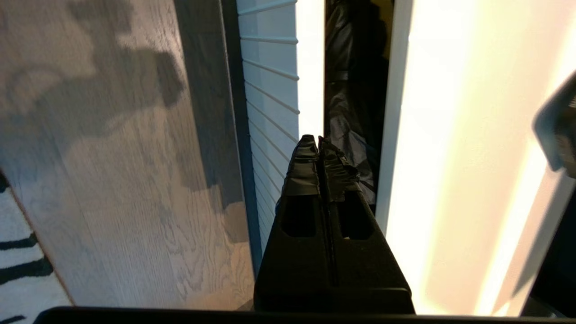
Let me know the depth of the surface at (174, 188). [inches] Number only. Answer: 23.9
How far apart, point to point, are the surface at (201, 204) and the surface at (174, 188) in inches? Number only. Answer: 2.8
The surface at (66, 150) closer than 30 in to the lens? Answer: Yes.
